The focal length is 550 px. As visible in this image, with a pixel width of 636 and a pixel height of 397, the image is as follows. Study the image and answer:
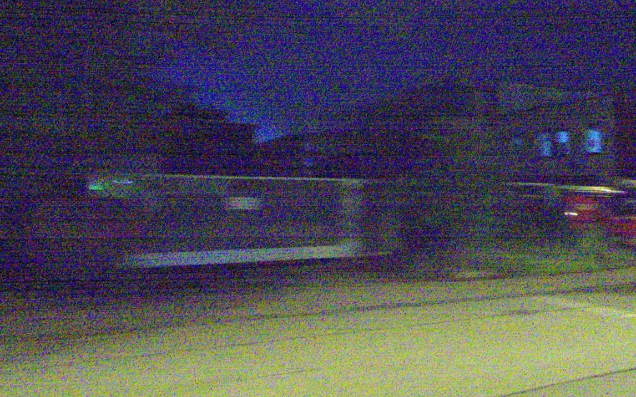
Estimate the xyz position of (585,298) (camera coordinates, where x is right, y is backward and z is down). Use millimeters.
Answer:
(4019, -7748, 1441)

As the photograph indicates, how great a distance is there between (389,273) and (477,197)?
2485 millimetres

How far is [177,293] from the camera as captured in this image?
8347 mm

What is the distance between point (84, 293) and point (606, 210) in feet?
45.7

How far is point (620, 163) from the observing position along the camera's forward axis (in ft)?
88.3

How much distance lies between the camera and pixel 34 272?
33.6 feet

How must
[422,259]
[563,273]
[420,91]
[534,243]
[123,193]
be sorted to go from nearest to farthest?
[123,193] < [563,273] < [422,259] < [534,243] < [420,91]

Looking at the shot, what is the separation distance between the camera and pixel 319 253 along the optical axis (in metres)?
13.5

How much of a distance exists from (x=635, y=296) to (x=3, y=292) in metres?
9.23

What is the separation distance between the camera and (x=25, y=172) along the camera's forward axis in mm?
8366

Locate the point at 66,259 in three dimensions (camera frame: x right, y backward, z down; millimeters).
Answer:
(-3548, -8423, 843)

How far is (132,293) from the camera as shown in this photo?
330 inches

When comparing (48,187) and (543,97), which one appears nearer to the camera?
(48,187)

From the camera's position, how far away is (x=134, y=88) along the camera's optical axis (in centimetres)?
1023

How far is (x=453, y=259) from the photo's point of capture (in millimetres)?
10912

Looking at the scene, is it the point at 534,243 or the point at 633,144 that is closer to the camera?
the point at 534,243

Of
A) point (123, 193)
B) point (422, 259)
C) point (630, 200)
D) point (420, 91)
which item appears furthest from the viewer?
point (420, 91)

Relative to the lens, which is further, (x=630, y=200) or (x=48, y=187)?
(x=630, y=200)

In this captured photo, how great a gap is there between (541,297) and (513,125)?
29.2 meters

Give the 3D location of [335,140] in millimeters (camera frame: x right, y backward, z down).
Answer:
(2041, -58871, -5992)

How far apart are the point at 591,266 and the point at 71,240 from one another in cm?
973

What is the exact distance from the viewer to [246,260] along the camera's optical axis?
12482mm

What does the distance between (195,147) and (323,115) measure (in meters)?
31.6
